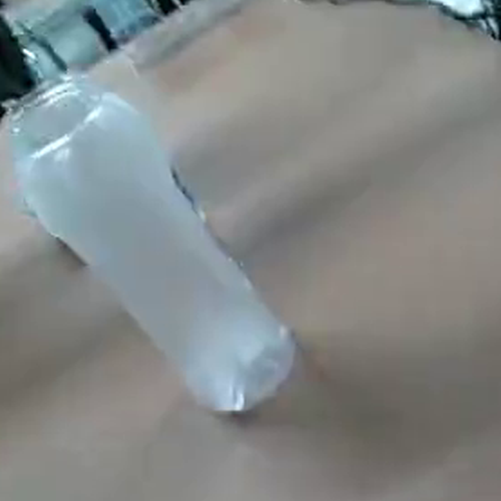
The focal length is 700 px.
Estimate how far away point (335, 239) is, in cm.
61.5
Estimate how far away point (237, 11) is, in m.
1.30
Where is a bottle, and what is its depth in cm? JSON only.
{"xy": [94, 172], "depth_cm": 38.7}
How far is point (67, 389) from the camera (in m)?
0.64
